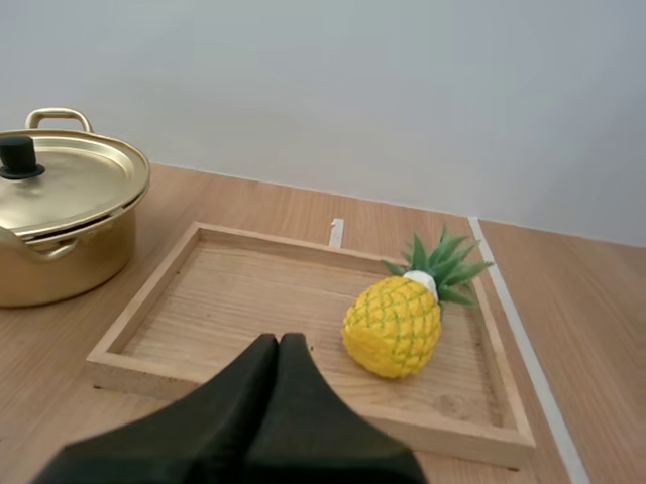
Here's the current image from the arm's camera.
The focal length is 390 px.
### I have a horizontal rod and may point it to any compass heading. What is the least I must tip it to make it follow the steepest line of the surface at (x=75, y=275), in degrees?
79°.

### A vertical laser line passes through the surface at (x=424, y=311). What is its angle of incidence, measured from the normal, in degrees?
35°.

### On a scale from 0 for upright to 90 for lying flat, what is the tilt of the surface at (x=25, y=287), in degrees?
12°.

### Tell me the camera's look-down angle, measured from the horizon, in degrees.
34°.

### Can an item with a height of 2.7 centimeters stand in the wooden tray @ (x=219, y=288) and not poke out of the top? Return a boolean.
False

